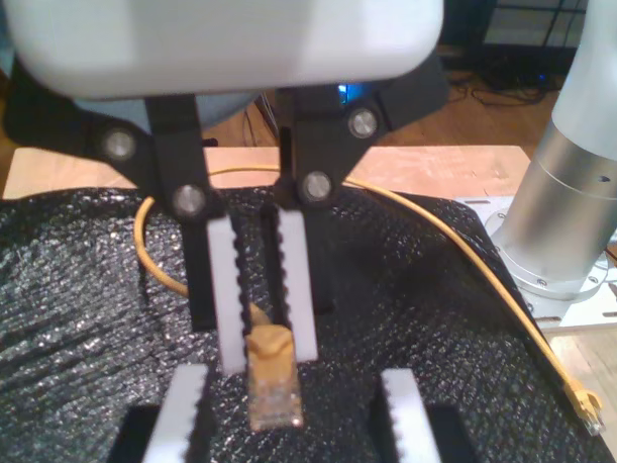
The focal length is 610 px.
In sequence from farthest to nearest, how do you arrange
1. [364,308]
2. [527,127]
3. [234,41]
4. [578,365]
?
[527,127], [578,365], [364,308], [234,41]

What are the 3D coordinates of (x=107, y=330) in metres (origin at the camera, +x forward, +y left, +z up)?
(0.402, 0.131, -0.064)

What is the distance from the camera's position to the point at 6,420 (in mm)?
351

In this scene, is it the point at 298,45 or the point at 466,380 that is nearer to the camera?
the point at 298,45

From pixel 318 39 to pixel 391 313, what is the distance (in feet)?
1.144

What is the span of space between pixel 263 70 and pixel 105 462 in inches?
11.72

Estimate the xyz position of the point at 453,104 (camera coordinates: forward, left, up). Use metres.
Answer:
(2.073, -0.486, 0.423)

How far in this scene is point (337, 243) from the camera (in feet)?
1.594

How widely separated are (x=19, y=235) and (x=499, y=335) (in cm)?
35.1

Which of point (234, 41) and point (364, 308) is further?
point (364, 308)

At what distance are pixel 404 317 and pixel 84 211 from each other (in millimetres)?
253

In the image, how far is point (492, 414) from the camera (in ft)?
1.286

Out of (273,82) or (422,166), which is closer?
(273,82)

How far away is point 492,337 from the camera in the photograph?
1.435 feet

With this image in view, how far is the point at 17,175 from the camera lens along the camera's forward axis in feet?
1.959

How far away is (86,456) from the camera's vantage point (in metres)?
0.343

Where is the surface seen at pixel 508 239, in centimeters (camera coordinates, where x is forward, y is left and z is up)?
(57.1, -18.5, -0.7)

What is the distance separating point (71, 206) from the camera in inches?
18.63

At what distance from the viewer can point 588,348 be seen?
52.8 centimetres

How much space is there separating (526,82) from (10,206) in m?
2.108

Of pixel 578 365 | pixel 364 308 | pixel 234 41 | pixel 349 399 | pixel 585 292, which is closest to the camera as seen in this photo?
pixel 234 41

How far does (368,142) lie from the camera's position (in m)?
0.144
